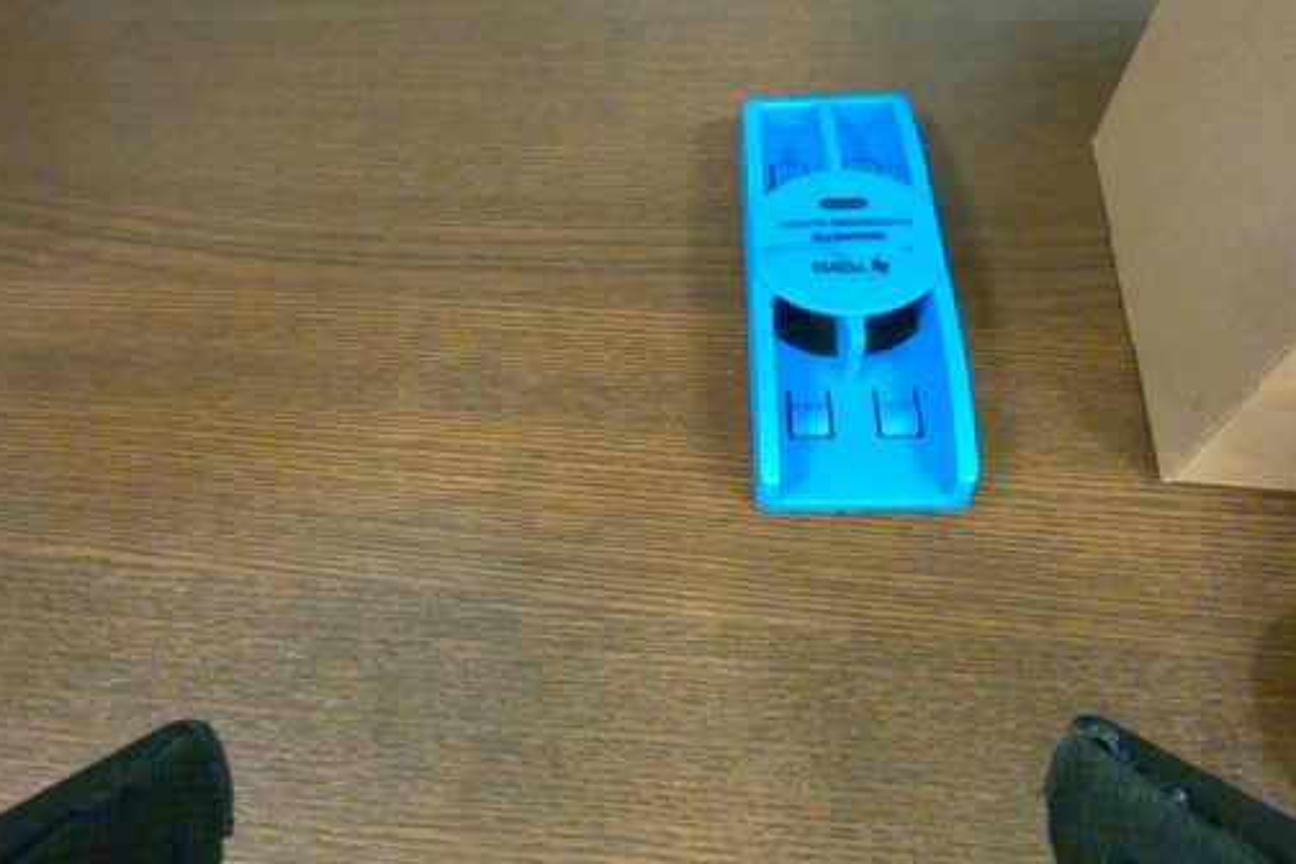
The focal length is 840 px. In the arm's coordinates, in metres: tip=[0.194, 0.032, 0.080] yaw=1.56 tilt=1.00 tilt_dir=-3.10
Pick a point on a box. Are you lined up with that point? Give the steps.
Box: at (1281, 137)
Spot straight below the gripper: (673, 856)
Error right in the picture ≈ 0.130 m
Error up in the picture ≈ 0.127 m
Picture right, in the arm's axes = (cos(yaw), sin(yaw)) = (cos(1.56), sin(1.56)) = (0.011, 1.000)
Picture up, in the arm's axes = (-sin(yaw), cos(yaw)) = (-1.000, 0.011)
Move = error right * picture right + error up * picture up = 0.130 * (0.011, 1.000) + 0.127 * (-1.000, 0.011) = (-0.126, 0.131) m
Target = tip + move = (0.194, 0.032) + (-0.126, 0.131) = (0.068, 0.163) m
Distance to move = sqrt((-0.126)^2 + 0.131^2) = 0.182 m
Lined up (within 0.02 m)? 0.182 >= 0.02, so no
